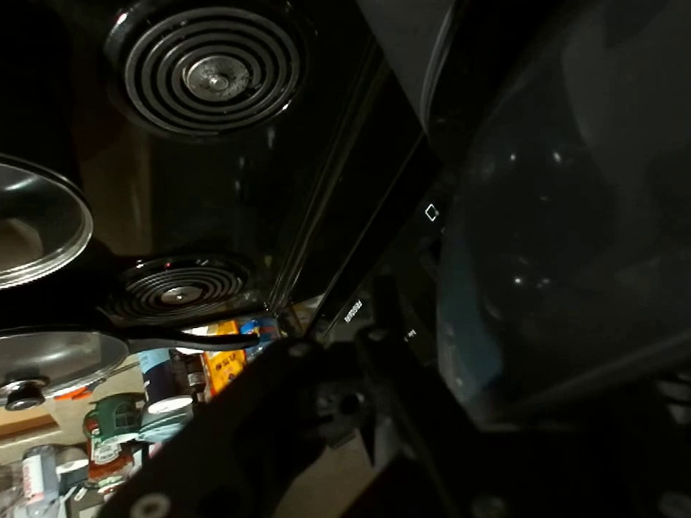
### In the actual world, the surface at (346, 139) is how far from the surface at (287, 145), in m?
Around 0.067 m.

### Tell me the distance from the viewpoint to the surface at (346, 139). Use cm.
Around 59.9 cm.

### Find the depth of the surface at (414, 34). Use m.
Around 0.209 m.

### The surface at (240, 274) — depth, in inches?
Around 33.4 in.

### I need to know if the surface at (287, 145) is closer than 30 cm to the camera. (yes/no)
No.

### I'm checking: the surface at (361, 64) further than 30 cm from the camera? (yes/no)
Yes.

